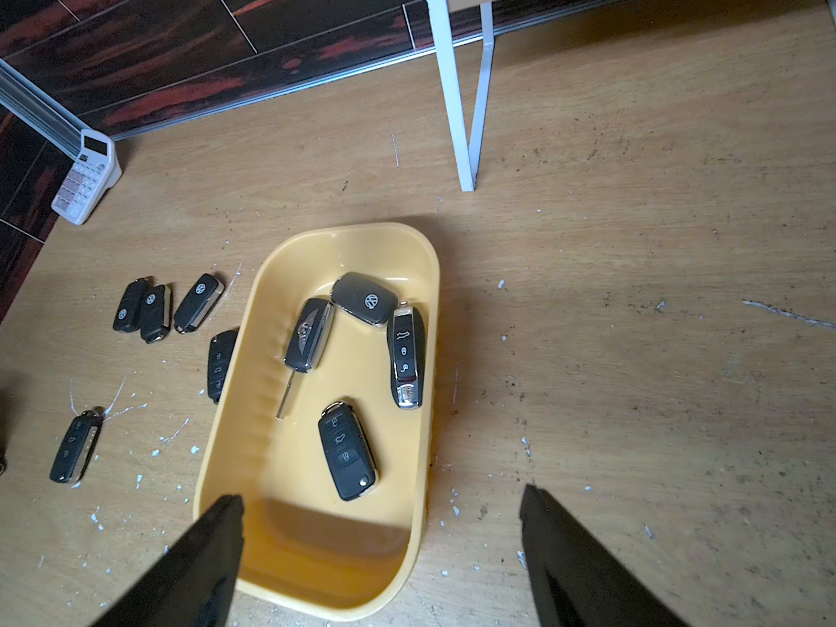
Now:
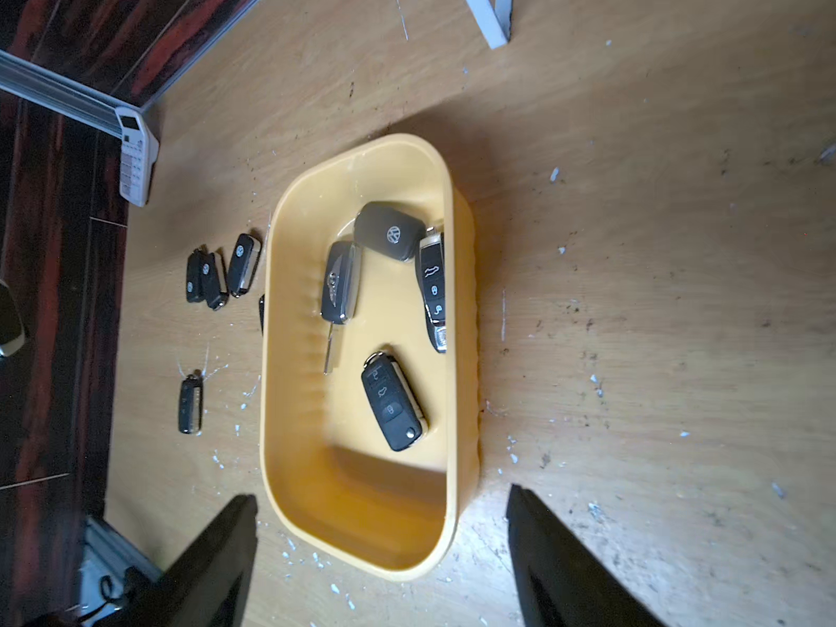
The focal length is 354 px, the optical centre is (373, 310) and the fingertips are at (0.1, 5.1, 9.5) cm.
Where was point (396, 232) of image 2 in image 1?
[374, 300]
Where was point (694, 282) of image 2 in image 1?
[591, 373]
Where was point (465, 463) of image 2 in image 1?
[424, 501]
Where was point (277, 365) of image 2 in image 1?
[234, 401]
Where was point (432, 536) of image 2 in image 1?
[385, 576]
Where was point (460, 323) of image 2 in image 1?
[433, 381]
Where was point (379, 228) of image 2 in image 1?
[358, 294]
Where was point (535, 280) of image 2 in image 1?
[483, 358]
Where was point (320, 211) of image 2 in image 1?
[304, 268]
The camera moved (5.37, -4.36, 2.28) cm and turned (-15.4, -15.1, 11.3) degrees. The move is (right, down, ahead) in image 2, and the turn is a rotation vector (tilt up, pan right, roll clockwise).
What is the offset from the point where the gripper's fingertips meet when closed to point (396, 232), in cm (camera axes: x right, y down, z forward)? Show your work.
Same point in image 1: (374, 300)
Lens distortion: small
With the camera's turn undone = (374, 300) rotated by (15.4, 15.1, -11.3) degrees = (460, 190)
Shift in x = 460 - 396 = 64 px
Pixels from centre = 460 - 373 = 87 px
Depth = (focal length * move right - pixels from centre * move ahead) / shift = (354 * 5.37 - 87 * 2.28) / 64 = (1900.98 - 198.36) / 64 = 1702.62 / 64 = 26.6 cm
Right of the camera ~ 1.7 cm
Down from the camera ~ -5.4 cm
From the fingertips = (right, down, depth) - fingertips = (1.7, -5.4, 26.6) - (0.1, 5.1, 9.5) = (1.6, -10.5, 17.1) cm
Between the fingers? no
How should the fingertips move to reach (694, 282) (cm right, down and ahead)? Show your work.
Same point in image 1: (591, 373)
Lens distortion: small, but non-square pixels can throw off triangulation
Depth ~ 17.8 cm
Right of the camera = (x - centre x) * depth / focal length = (694 - 373) * 17.8 / 354 = 16.1 cm
Down from the camera = (y - centre y) * depth / focal length = (282 - 310) * 17.8 / 354 = -1.4 cm
From the fingertips = (right, down, depth) - fingertips = (16.1, -1.4, 17.8) - (0.1, 5.1, 9.5) = (16.0, -6.5, 8.3) cm
Between the fingers? no
